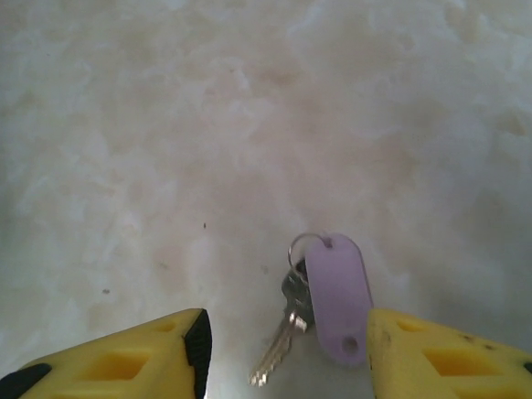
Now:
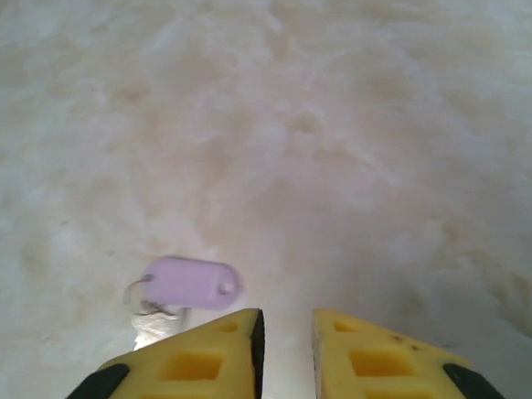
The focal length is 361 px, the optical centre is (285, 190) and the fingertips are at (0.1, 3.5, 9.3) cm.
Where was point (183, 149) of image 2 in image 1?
[352, 146]
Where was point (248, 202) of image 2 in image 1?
[446, 219]
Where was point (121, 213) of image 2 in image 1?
[274, 220]
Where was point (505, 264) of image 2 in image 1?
out of view
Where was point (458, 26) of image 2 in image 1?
out of view
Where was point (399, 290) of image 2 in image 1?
out of view
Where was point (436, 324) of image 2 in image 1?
out of view
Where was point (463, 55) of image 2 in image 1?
out of view
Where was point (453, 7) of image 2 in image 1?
out of view
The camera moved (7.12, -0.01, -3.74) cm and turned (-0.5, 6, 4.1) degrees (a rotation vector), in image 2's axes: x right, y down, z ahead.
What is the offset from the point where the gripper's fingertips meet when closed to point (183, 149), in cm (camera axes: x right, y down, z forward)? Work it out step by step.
Same point in image 1: (352, 146)
Lens distortion: small
Without the rotation = (352, 146) rotated by (0.5, -6, -4.1) degrees = (310, 140)
Disparity in x = 310 - 183 = 127 px
Pixels from centre = 310 - 285 = 25 px
Depth = (focal length · move right - pixels from centre · move ahead) / disparity = (361 · 7.12 - 25 · (-3.74)) / 127 = (2570.32 - (-93.5)) / 127 = 2663.82 / 127 = 21.0 cm
Right of the camera = (x - centre x) · depth / focal length = (183 - 285) · 21.0 / 361 = -5.9 cm
Down from the camera = (y - centre y) · depth / focal length = (149 - 190) · 21.0 / 361 = -2.4 cm
From the fingertips = (right, down, depth) - fingertips = (-5.9, -2.4, 21.0) - (0.1, 3.5, 9.3) = (-6.0, -5.9, 11.7) cm
Is that point where the fingertips would close? no
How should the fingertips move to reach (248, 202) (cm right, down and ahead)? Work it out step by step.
Same point in image 1: (446, 219)
Lens distortion: small
Without the rotation = (446, 219) rotated by (0.5, -6, -4.1) degrees = (404, 205)
Disparity in x = 404 - 248 = 156 px
Pixels from centre = 404 - 285 = 119 px
Depth = (focal length · move right - pixels from centre · move ahead) / disparity = (361 · 7.12 - 119 · (-3.74)) / 156 = (2570.32 - (-445.06)) / 156 = 3015.38 / 156 = 19.3 cm
Right of the camera = (x - centre x) · depth / focal length = (248 - 285) · 19.3 / 361 = -2.0 cm
Down from the camera = (y - centre y) · depth / focal length = (202 - 190) · 19.3 / 361 = 0.6 cm
From the fingertips = (right, down, depth) - fingertips = (-2.0, 0.6, 19.3) - (0.1, 3.5, 9.3) = (-2.1, -2.9, 10.0) cm
Is that point where the fingertips would close? no
